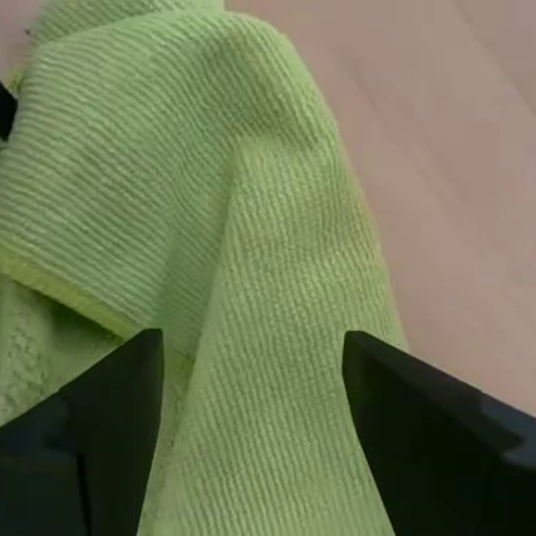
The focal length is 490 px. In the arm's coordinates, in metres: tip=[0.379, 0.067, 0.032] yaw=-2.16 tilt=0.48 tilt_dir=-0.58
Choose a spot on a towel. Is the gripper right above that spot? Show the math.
Towel: at (249, 322)
Going straight down, the gripper lands at: (258, 348)
Gap right in the image ≈ -0.002 m
Gap up in the image ≈ 0.007 m
Image right, in the arm's axes = (cos(yaw), sin(yaw)) = (cos(-2.16), sin(-2.16)) = (-0.556, -0.831)
Image up, in the arm's axes = (-sin(yaw), cos(yaw)) = (0.831, -0.556)
Move = gap right · image right + gap up · image up = -0.002 · (-0.556, -0.831) + 0.007 · (0.831, -0.556) = (0.007, -0.002) m
New position = tip + move = (0.379, 0.067) + (0.007, -0.002) = (0.386, 0.065) m
Distance to move = √(0.007² + (-0.002)²) = 0.007 m
Lined up (within 0.02 m)? 0.007 < 0.02, so yes
